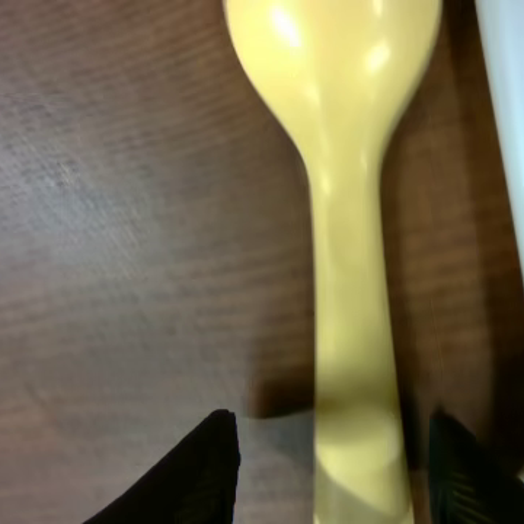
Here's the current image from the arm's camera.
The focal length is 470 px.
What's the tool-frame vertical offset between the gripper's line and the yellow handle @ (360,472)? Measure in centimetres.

0.5 centimeters down

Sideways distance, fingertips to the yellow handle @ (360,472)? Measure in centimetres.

0.6 centimeters right

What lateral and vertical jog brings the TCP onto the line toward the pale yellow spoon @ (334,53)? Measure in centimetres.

0.0 centimeters right, 7.0 centimeters up

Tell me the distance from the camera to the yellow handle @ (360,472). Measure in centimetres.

about 9.2 centimeters

